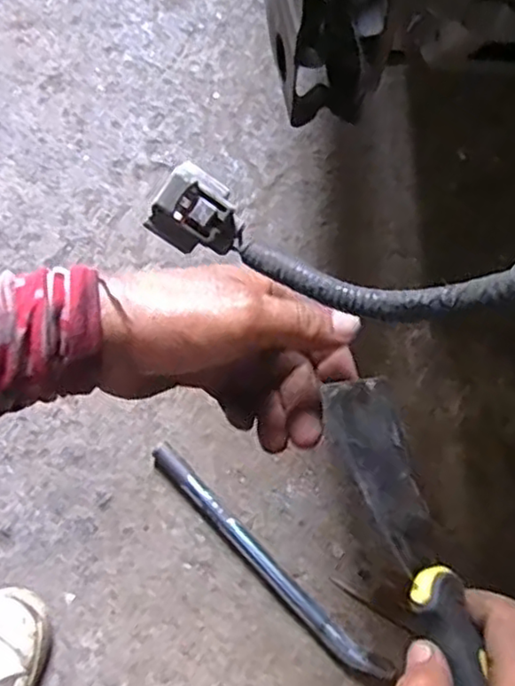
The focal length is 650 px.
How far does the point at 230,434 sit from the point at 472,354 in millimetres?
304

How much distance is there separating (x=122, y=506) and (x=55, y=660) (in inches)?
5.90

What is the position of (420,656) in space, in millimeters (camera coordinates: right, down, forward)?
(72, 137, 287)

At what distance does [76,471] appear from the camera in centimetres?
69.4

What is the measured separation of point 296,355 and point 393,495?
89 millimetres

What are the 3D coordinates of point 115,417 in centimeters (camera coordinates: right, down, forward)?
(-15.2, 8.0, 71.5)

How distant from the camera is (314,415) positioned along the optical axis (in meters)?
0.333

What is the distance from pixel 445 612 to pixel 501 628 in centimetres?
2.4

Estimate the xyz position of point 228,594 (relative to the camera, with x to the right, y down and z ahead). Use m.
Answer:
(-0.028, 0.250, 0.661)

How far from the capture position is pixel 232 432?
0.711 m

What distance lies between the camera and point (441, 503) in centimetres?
68.7

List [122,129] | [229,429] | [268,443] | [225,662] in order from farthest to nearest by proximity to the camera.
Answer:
1. [122,129]
2. [229,429]
3. [225,662]
4. [268,443]

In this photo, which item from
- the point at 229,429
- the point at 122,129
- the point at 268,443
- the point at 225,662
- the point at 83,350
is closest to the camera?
the point at 83,350

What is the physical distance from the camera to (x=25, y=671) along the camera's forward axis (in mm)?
601

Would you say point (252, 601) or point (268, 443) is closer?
point (268, 443)

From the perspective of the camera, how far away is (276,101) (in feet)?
2.857

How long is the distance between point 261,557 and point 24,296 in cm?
45.4

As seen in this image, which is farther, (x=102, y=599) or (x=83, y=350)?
(x=102, y=599)

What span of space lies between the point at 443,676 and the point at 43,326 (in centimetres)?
22.3

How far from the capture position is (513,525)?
27.37 inches

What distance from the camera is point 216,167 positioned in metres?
0.829

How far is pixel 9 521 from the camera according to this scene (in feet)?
2.223

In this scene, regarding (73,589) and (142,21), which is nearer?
(73,589)
